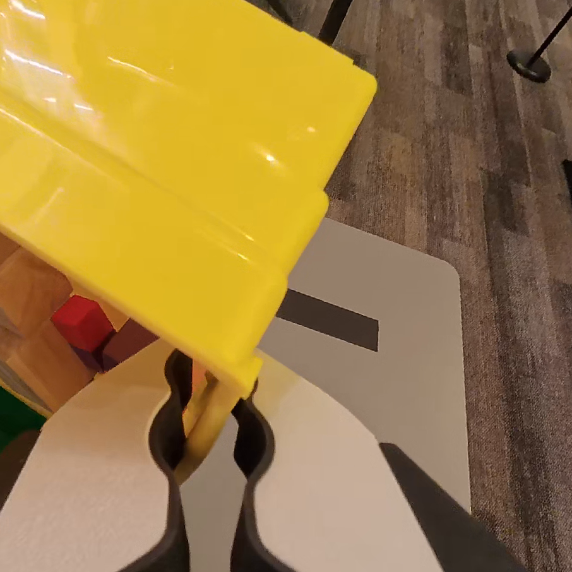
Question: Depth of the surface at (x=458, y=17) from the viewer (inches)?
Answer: 126.6 in

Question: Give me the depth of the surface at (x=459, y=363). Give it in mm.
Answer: 666 mm

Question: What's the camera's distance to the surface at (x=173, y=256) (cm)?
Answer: 9.0 cm

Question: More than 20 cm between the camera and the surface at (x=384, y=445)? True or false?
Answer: false

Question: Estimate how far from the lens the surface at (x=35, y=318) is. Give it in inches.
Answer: 8.3 in

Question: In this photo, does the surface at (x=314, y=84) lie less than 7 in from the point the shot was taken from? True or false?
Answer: true

